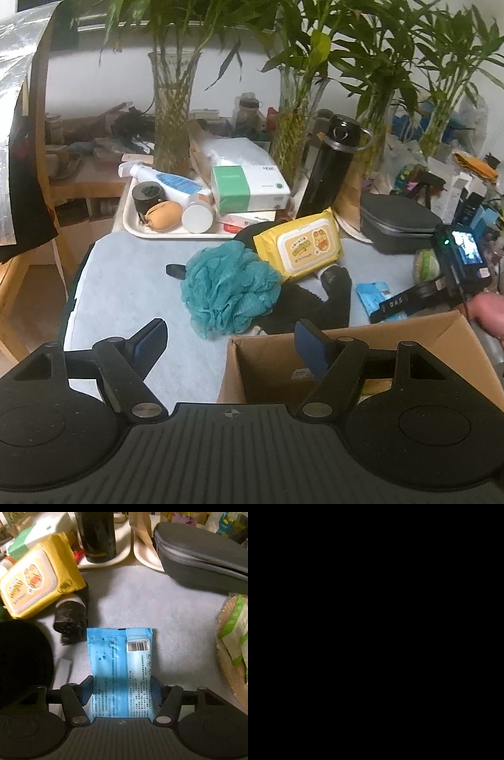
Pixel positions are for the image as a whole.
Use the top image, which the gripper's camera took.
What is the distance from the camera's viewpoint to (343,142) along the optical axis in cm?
44.5

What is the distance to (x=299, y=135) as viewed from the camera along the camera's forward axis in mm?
570

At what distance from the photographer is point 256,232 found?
1.475ft

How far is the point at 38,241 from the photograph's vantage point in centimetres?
47.3

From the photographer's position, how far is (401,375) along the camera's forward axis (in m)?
0.071

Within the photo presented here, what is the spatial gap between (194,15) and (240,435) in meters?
0.591

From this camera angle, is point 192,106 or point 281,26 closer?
point 281,26

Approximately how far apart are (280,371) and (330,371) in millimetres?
168

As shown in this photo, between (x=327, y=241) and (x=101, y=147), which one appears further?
(x=101, y=147)

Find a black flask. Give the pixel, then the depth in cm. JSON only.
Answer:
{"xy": [330, 163], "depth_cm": 47.7}

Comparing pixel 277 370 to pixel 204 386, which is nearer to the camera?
pixel 277 370

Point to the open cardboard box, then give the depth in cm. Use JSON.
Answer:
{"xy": [395, 331], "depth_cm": 23.4}

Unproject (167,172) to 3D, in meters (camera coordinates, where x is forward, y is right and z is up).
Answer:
(0.575, -0.176, 0.170)

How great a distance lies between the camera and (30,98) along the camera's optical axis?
418mm

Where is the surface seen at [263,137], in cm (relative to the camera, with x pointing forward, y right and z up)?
(85.8, 4.1, 35.8)

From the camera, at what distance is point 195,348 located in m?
0.350

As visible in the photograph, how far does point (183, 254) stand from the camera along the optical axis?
465mm

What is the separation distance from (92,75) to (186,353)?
103.8 centimetres

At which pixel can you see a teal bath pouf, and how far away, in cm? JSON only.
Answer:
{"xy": [230, 294], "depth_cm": 31.9}

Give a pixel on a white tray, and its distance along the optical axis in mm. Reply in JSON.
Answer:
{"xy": [132, 228], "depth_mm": 476}

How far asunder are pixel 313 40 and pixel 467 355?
0.484 m

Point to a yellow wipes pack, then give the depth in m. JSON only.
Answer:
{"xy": [298, 243], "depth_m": 0.423}
